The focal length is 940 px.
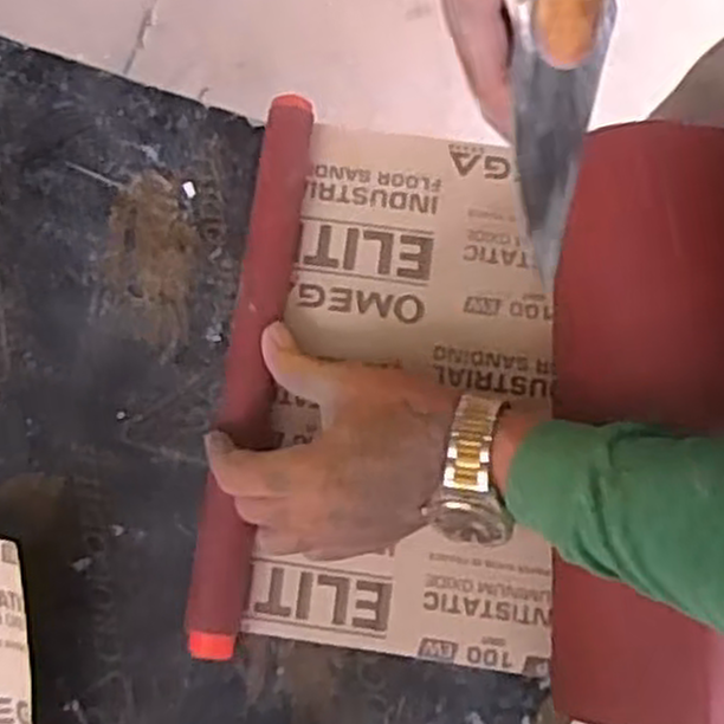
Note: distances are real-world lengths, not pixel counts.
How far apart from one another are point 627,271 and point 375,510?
18.4cm

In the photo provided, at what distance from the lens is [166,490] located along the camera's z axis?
1.790 feet

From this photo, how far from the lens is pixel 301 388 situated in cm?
52.3

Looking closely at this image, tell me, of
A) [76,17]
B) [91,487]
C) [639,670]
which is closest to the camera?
[639,670]

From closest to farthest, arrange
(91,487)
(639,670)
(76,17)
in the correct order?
1. (639,670)
2. (91,487)
3. (76,17)

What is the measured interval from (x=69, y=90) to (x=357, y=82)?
0.955 m

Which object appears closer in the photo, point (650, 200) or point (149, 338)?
point (650, 200)

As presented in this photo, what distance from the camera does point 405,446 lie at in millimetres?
478

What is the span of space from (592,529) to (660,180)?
0.189m

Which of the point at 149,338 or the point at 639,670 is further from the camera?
the point at 149,338

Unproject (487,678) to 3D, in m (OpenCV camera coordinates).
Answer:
(0.069, 0.177, 0.546)

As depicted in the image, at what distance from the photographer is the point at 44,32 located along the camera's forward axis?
1.448 meters

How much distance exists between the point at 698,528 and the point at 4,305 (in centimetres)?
40.0

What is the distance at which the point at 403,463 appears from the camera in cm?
47.8

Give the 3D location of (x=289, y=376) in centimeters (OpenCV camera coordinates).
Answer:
(-4.2, 0.8, 52.8)

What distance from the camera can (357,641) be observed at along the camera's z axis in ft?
1.777

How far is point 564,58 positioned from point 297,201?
0.788 ft

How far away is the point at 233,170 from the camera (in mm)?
575

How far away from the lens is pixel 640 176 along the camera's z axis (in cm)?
50.4

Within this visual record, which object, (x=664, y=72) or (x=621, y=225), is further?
(x=664, y=72)

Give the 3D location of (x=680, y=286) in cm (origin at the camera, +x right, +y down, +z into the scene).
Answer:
(16.6, -4.0, 50.9)

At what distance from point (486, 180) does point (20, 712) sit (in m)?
0.402

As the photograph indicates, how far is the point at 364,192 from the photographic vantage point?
1.896 ft
